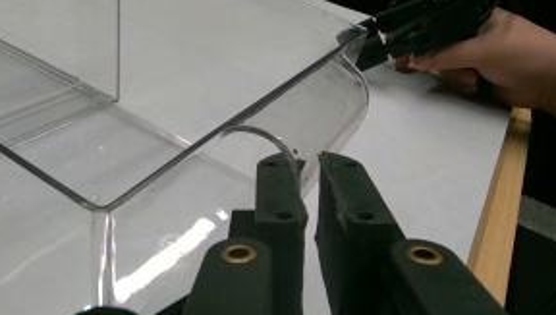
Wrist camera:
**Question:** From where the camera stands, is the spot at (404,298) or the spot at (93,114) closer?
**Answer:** spot at (404,298)

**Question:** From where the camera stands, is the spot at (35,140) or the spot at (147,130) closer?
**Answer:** spot at (35,140)

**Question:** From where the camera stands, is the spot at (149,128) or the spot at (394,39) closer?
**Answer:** spot at (149,128)

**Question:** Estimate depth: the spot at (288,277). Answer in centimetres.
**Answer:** 7.9

